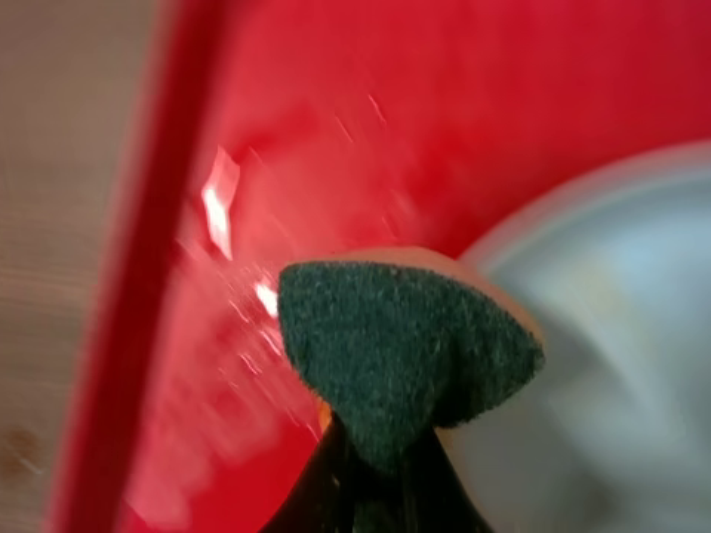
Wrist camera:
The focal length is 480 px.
Find which of the spot at pixel (11, 132) and the spot at pixel (573, 40) lies farther from the camera.
the spot at pixel (11, 132)
Find which of the spot at pixel (95, 83) and the spot at pixel (245, 326) lies farther from the camera.
the spot at pixel (95, 83)
Find which of the spot at pixel (322, 64) and the spot at pixel (671, 108) lies farther from the camera.
the spot at pixel (322, 64)
Please compute the straight-line distance between the spot at pixel (11, 132) and the spot at pixel (150, 483). (Unit: centimeters) Round it. Write numbers in words.
fourteen centimetres
Distance from the spot at pixel (245, 326) to the spot at pixel (573, 40), in centimeters? Round it. Write numbers in words.
thirteen centimetres
Need depth of the spot at pixel (150, 483) from the camera. (Unit: centimeters) Round it. Write numbers in words.
fifteen centimetres
